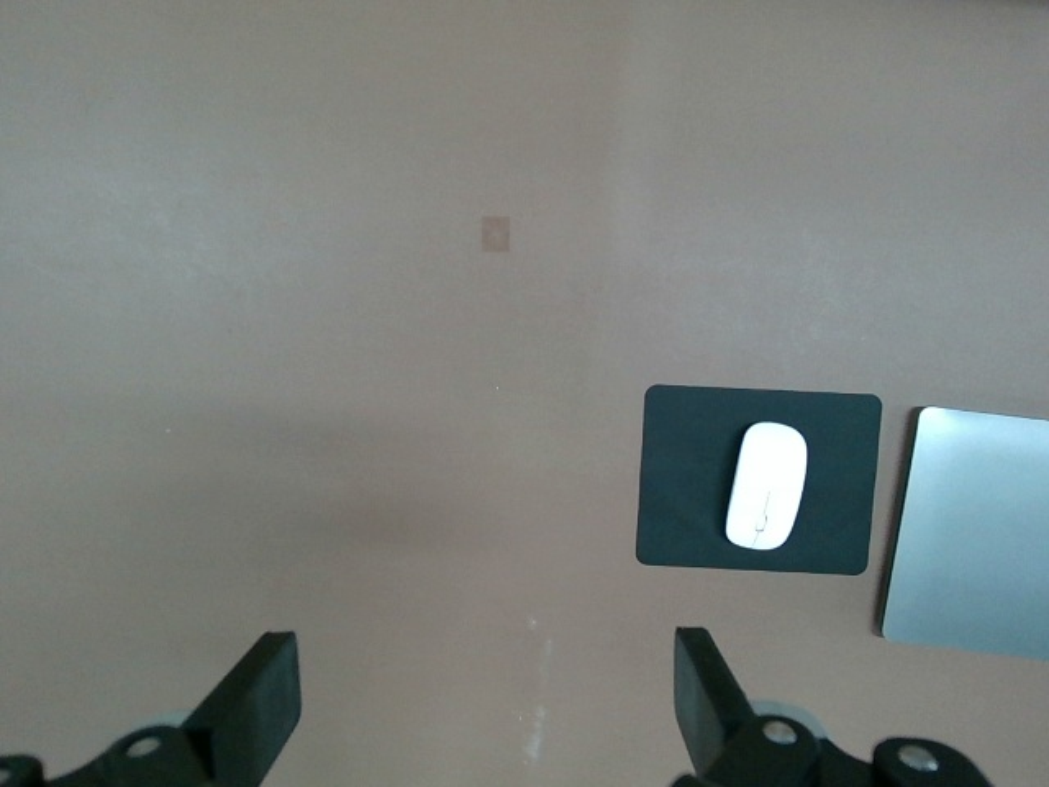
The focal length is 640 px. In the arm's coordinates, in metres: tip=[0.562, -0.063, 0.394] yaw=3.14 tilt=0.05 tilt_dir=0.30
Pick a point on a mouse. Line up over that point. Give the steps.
Mouse: at (767, 484)
Spot straight below the gripper: (538, 424)
Gap right in the image ≈ 0.199 m
Gap up in the image ≈ -0.054 m
Image right, in the arm's axes = (cos(yaw), sin(yaw)) = (cos(3.14), sin(3.14)) = (-1.000, 0.002)
Image up, in the arm's axes = (-sin(yaw), cos(yaw)) = (-0.002, -1.000)
Move = gap right * image right + gap up * image up = 0.199 * (-1.000, 0.002) + (-0.054) * (-0.002, -1.000) = (-0.199, 0.054) m
New position = tip + move = (0.562, -0.063) + (-0.199, 0.054) = (0.363, -0.009) m
Distance to move = sqrt((-0.199)^2 + 0.054^2) = 0.206 m
Lined up to begin with (within 0.02 m)? 0.206 >= 0.02, so no
